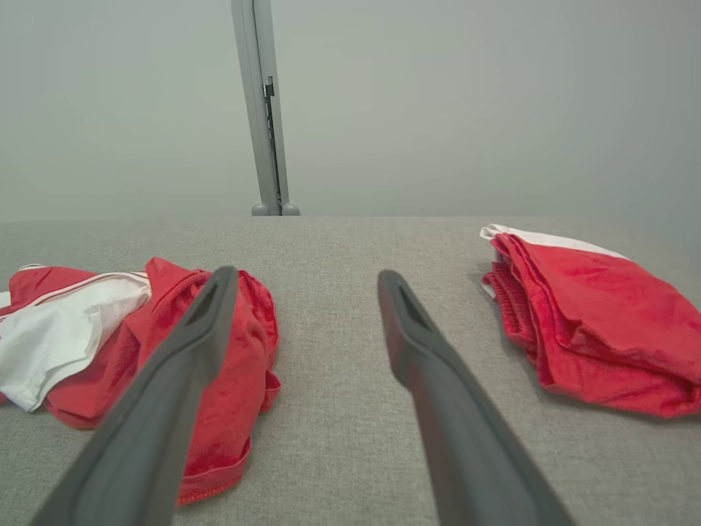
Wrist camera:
Q1. So how far away from us is the surface at (x=301, y=45) in this picture?
A. 222 cm
B. 59 cm
C. 114 cm
A1. B

Q2. So how far away from us is the surface at (x=585, y=351) in this picture?
A. 24 cm
B. 46 cm
A2. A

Q3. So how far away from us is the surface at (x=277, y=435) in this picture?
A. 12 cm
B. 22 cm
C. 38 cm
A3. B

Q4. So how far away from us is the surface at (x=341, y=462) in this picture?
A. 21 cm
B. 6 cm
C. 11 cm
A4. A

Q5. So how far away from us is the surface at (x=212, y=221) in this picture?
A. 46 cm
B. 80 cm
A5. A

Q6. So how far away from us is the surface at (x=158, y=327) in this picture?
A. 65 cm
B. 18 cm
C. 35 cm
D. 123 cm
A6. B

